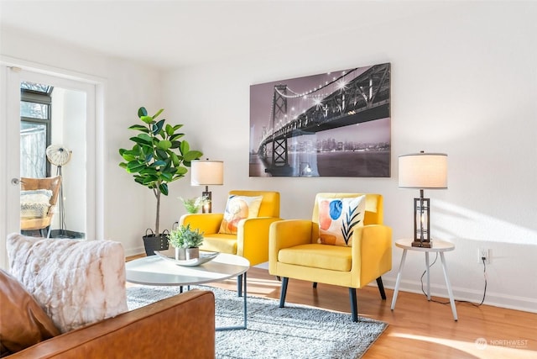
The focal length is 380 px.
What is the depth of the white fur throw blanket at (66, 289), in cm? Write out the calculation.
Endpoints: (4, 270), (125, 270)
Actual span ≈ 32.8 cm
Span in pixels = 125 − 4 = 121 px
Distance = focal length × actual span / span in pixels = 380 × 32.8 / 121 = 103.0 cm
